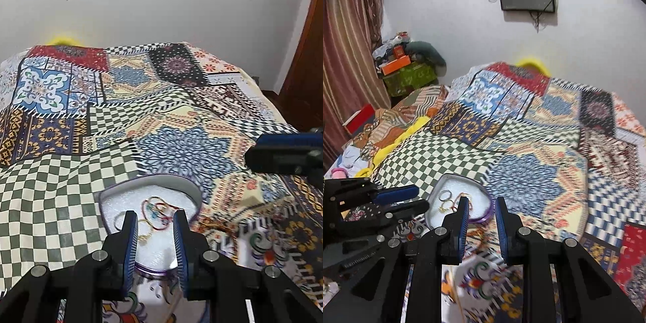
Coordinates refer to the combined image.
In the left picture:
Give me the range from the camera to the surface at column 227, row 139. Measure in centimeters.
About 28 centimeters from the camera.
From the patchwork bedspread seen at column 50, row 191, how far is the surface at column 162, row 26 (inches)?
Somewhere around 52 inches.
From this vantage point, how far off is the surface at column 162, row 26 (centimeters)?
It's 115 centimeters away.
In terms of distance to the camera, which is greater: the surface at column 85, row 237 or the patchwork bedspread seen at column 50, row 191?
The patchwork bedspread seen at column 50, row 191 sits farther back.
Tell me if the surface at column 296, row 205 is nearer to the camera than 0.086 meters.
nope
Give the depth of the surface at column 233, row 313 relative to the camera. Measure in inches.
2 inches.
